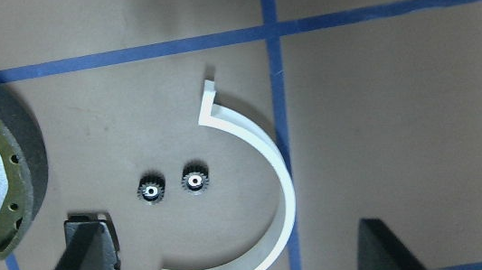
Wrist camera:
> Please tell me the depth of the small black toothed gear @ (195, 172) as seen from the camera. [mm]
About 326 mm.
> The small black toothed gear @ (195, 172), left or right of the fingertips, and how much in mm?
13 mm to the left.
